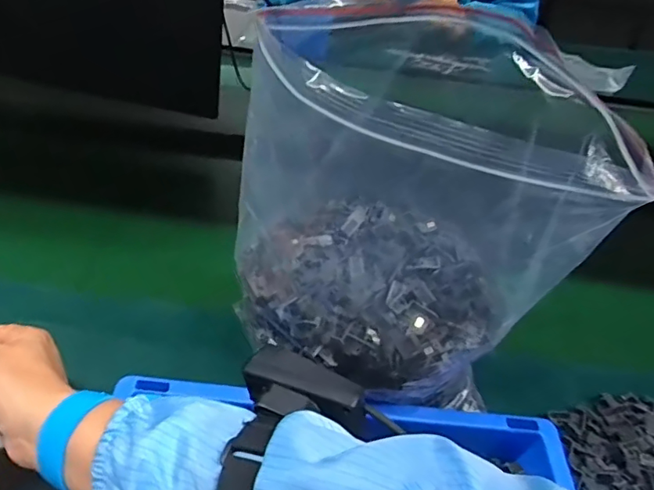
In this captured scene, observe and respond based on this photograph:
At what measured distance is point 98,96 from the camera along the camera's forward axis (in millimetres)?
681

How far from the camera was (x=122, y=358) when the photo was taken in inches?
17.76

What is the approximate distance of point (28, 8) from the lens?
62.7cm

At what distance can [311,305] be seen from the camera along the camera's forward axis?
1.150 ft

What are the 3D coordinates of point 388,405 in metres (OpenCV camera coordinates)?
(0.042, 0.111, 0.373)

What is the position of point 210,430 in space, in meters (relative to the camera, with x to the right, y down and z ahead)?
(-0.058, 0.093, 0.266)

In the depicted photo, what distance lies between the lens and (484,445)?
39.0 centimetres

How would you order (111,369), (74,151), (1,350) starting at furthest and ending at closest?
(74,151) → (111,369) → (1,350)

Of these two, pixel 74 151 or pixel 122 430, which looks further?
pixel 74 151

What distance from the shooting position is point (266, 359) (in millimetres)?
319

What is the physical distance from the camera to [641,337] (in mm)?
875

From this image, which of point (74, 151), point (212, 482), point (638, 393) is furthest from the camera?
point (74, 151)

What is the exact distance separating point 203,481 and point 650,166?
258 millimetres

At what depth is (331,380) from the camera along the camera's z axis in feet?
0.974

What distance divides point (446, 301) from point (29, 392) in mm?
264

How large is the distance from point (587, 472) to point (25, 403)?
0.403 m

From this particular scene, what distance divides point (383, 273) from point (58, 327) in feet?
0.962

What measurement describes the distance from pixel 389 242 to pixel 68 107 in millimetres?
486

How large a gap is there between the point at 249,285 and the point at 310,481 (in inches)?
6.15

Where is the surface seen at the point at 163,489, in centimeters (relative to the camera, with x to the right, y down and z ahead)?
(-7.8, 11.7, 25.0)

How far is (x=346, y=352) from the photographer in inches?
13.11

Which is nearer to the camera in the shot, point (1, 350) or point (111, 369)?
point (1, 350)

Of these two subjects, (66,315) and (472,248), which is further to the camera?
(66,315)
